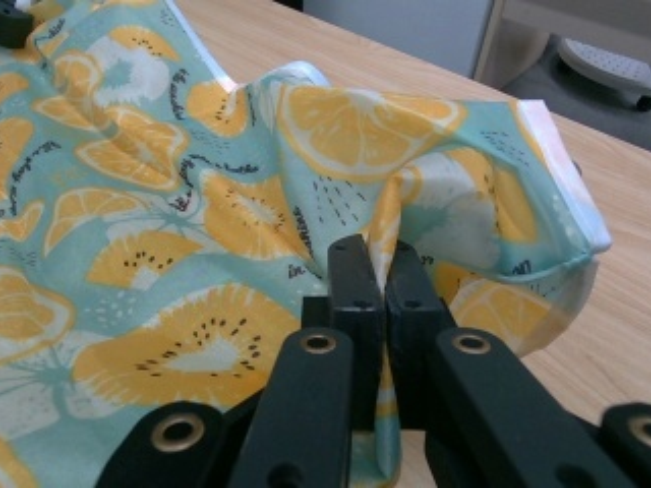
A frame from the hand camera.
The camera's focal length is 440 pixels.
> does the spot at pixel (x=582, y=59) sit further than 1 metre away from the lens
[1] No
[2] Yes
2
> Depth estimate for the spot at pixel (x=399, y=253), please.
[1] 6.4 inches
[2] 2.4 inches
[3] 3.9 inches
3
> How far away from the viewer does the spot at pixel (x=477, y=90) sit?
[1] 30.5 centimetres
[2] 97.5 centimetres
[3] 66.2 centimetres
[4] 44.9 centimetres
4
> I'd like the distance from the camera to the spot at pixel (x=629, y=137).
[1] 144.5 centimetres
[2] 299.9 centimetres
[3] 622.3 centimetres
1
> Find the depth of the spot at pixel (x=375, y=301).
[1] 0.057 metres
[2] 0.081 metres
2
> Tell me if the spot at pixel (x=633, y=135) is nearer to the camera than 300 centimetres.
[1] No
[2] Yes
2
